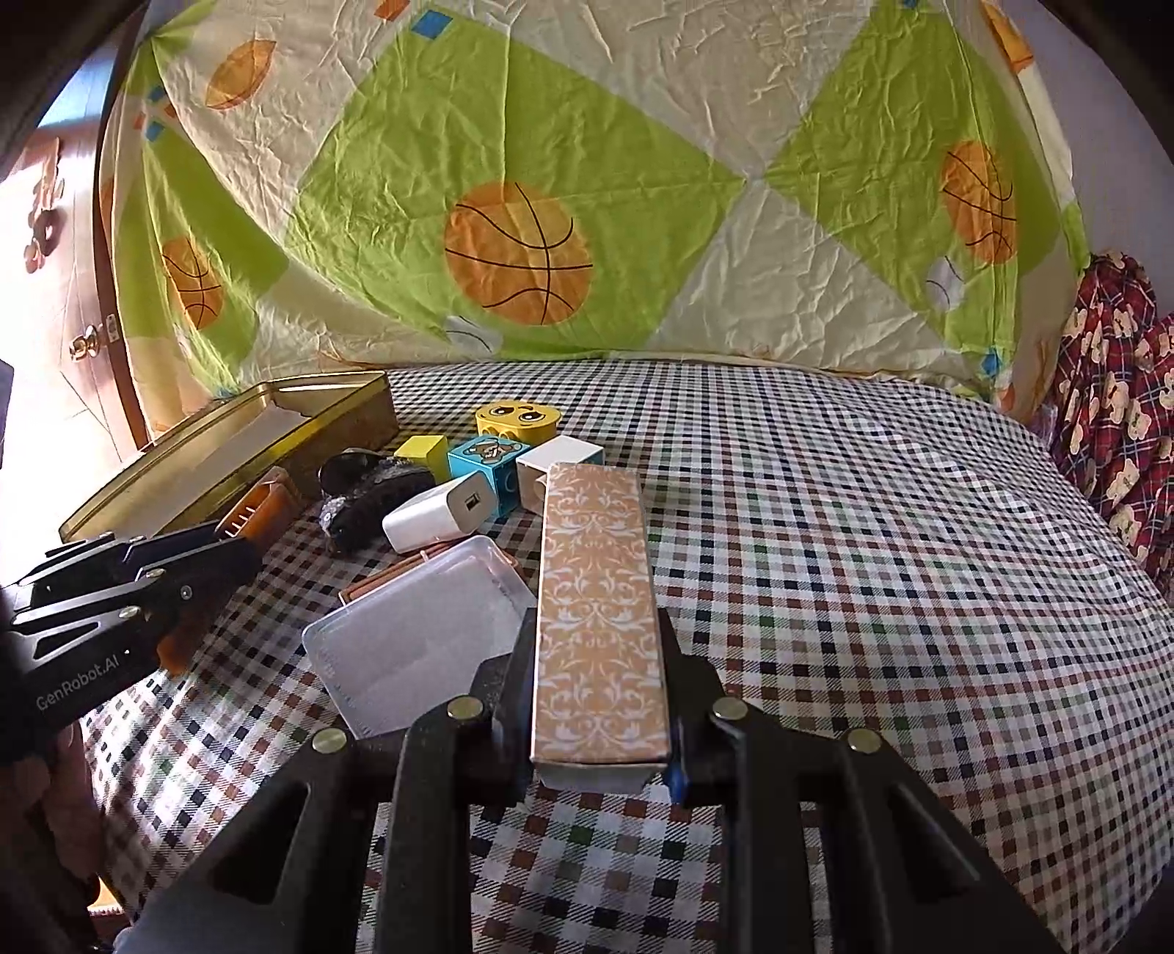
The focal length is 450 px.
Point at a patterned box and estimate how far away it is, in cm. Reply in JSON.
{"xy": [601, 704], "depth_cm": 7.5}
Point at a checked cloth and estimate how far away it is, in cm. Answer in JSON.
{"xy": [878, 555], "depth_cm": 20.4}
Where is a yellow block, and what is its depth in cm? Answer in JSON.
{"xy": [430, 452], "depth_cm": 25.4}
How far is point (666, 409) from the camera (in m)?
0.368
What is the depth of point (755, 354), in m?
0.448
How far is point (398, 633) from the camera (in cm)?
13.3
